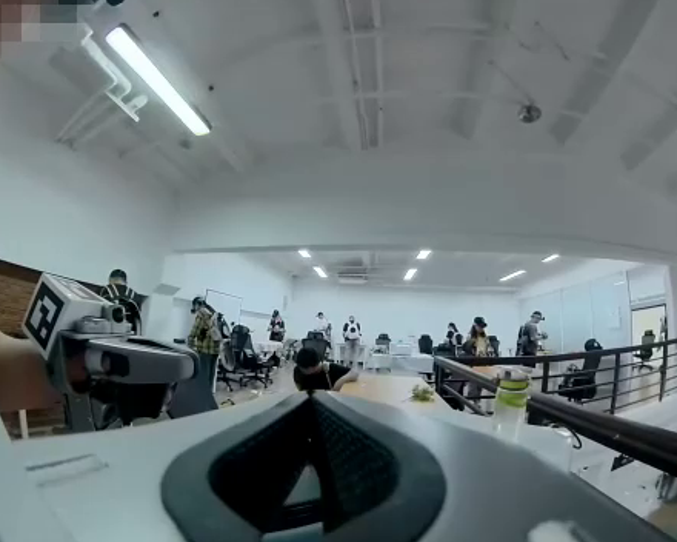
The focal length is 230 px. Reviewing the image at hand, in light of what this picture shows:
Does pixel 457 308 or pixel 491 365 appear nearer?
pixel 491 365

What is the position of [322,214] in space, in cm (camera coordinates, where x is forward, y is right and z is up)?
(286.3, -19.5, 70.2)

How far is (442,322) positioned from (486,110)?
4711 millimetres

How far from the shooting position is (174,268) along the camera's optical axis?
327.8 centimetres

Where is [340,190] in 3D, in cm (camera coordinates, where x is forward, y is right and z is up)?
(288.5, 3.9, 102.3)

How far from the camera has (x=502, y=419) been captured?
42.2 cm

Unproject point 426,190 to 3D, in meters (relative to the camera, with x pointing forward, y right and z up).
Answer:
(2.752, 1.094, 0.990)

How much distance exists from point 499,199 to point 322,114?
2.394 meters

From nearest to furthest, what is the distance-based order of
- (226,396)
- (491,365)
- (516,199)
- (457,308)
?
(491,365), (516,199), (226,396), (457,308)

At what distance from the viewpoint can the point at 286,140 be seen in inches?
113.80

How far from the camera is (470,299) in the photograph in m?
5.788

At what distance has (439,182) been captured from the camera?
275.1 cm

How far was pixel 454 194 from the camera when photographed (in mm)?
2706

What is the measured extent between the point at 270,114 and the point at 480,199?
2747 millimetres

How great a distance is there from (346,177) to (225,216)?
1.786m

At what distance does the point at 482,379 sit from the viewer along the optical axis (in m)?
1.204

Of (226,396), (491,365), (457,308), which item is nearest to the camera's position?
(491,365)

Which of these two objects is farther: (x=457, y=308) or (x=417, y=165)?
(x=457, y=308)

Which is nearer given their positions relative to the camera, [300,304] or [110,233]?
[110,233]

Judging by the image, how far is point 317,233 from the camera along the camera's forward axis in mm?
2828

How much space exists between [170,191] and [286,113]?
7.630 feet

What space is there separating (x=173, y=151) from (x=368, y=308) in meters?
5.224

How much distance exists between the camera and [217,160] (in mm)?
3039
